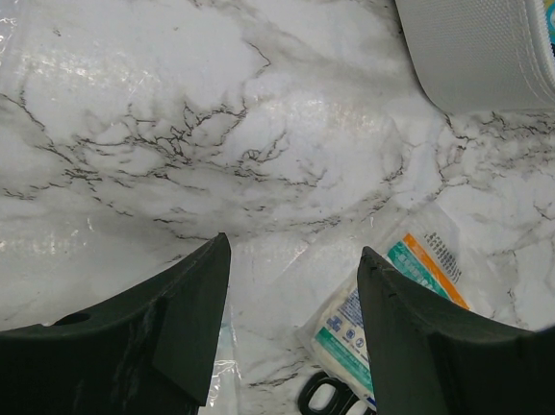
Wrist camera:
<question>The scissors at (343, 400), relative to the gripper: left side or right side? Tell me briefly.</question>
<answer>Looks like right.</answer>
